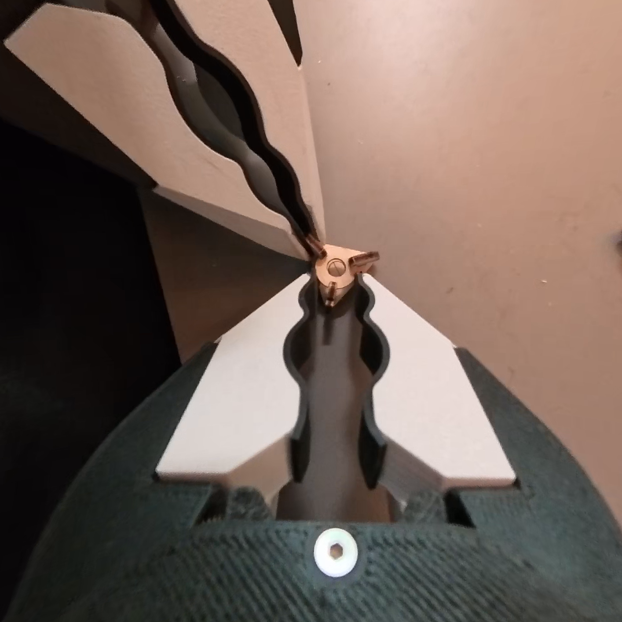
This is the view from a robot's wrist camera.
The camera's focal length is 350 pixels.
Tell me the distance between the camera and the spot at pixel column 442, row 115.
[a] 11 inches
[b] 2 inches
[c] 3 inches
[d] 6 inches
d
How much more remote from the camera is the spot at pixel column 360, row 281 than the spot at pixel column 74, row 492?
2 inches
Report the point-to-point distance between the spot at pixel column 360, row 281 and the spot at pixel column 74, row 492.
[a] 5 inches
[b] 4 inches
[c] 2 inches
b
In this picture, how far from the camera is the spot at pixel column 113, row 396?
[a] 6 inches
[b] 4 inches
a
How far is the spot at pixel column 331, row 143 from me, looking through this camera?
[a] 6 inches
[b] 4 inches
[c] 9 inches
a
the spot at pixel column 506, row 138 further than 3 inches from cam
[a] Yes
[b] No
a
